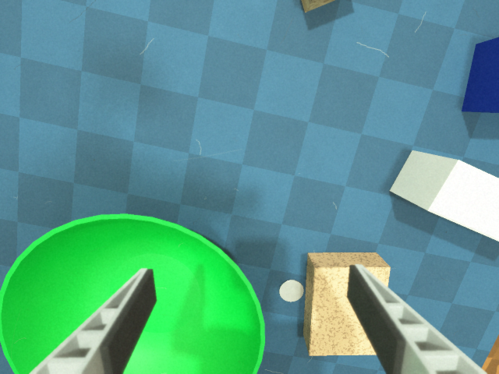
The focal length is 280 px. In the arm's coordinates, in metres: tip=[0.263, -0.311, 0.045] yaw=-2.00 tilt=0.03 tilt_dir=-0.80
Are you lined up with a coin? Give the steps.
Coin: at (291, 290)
Spot straight below the gripper: (248, 196)
Error right in the picture ≈ 0.036 m
Error up in the picture ≈ -0.086 m
Picture right, in the arm's axes = (cos(yaw), sin(yaw)) = (cos(-2.00), sin(-2.00)) = (-0.416, -0.909)
Picture up, in the arm's axes = (-sin(yaw), cos(yaw)) = (0.909, -0.416)
Move = error right × picture right + error up × picture up = 0.036 × (-0.416, -0.909) + (-0.086) × (0.909, -0.416) = (-0.093, 0.003) m
New position = tip + move = (0.263, -0.311) + (-0.093, 0.003) = (0.170, -0.308) m
Length of the move = √((-0.093)² + 0.003²) = 0.093 m
Lined up (within 0.02 m)? 0.093 ≥ 0.02, so no
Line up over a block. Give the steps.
Block: at (451, 191)
Spot straight below the gripper: (248, 196)
Error right in the picture ≈ 0.126 m
Error up in the picture ≈ 0.015 m
Picture right, in the arm's axes = (cos(yaw), sin(yaw)) = (cos(-2.00), sin(-2.00)) = (-0.416, -0.909)
Picture up, in the arm's axes = (-sin(yaw), cos(yaw)) = (0.909, -0.416)
Move = error right × picture right + error up × picture up = 0.126 × (-0.416, -0.909) + 0.015 × (0.909, -0.416) = (-0.039, -0.121) m
New position = tip + move = (0.263, -0.311) + (-0.039, -0.121) = (0.224, -0.432) m
Length of the move = √((-0.039)² + (-0.121)²) = 0.127 m
Lined up already (within 0.02 m)? 0.127 ≥ 0.02, so no
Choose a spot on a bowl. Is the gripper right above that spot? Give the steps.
Bowl: at (99, 262)
Spot straight below the gripper: (248, 196)
Error right in the picture ≈ -0.122 m
Error up in the picture ≈ -0.050 m
Picture right, in the arm's axes = (cos(yaw), sin(yaw)) = (cos(-2.00), sin(-2.00)) = (-0.416, -0.909)
Picture up, in the arm's axes = (-sin(yaw), cos(yaw)) = (0.909, -0.416)
Move = error right × picture right + error up × picture up = -0.122 × (-0.416, -0.909) + (-0.050) × (0.909, -0.416) = (0.005, 0.132) m
New position = tip + move = (0.263, -0.311) + (0.005, 0.132) = (0.268, -0.179) m
Length of the move = √(0.005² + 0.132²) = 0.132 m
Lined up (within 0.02 m)? 0.132 ≥ 0.02, so no
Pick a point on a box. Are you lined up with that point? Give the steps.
Box: at (332, 305)
Spot straight below the gripper: (248, 196)
Error right in the picture ≈ 0.065 m
Error up in the picture ≈ -0.085 m
Picture right, in the arm's axes = (cos(yaw), sin(yaw)) = (cos(-2.00), sin(-2.00)) = (-0.416, -0.909)
Picture up, in the arm's axes = (-sin(yaw), cos(yaw)) = (0.909, -0.416)
Move = error right × picture right + error up × picture up = 0.065 × (-0.416, -0.909) + (-0.085) × (0.909, -0.416) = (-0.104, -0.024) m
New position = tip + move = (0.263, -0.311) + (-0.104, -0.024) = (0.159, -0.335) m
Length of the move = √((-0.104)² + (-0.024)²) = 0.107 m
Lined up (within 0.02 m)? 0.107 ≥ 0.02, so no
